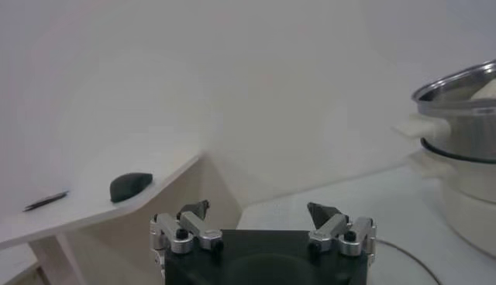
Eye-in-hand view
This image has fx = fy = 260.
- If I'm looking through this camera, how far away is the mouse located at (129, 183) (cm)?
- It's 48.1 cm away.
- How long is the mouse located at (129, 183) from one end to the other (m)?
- It's 0.085 m long.
